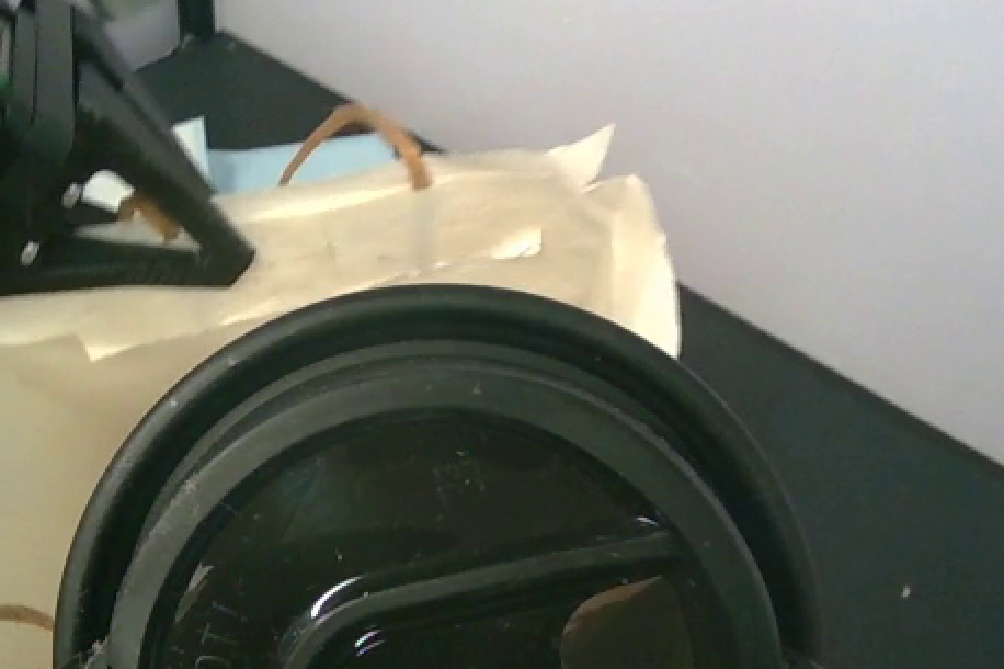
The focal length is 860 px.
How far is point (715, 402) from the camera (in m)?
0.10
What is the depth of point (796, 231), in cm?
65.8
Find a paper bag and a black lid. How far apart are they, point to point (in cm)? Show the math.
Paper bag: at (38, 384), depth ≈ 26.5 cm
Black lid: at (448, 654), depth ≈ 9.4 cm
Offset in the image plane ≈ 12.4 cm
Depth offset = 26.5 - 9.4 = 17.1 cm
Total distance = √(offset in the image plane² + depth offset²) = √(12.4² + 17.1²) = 21.1 cm
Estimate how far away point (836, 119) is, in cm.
59.3
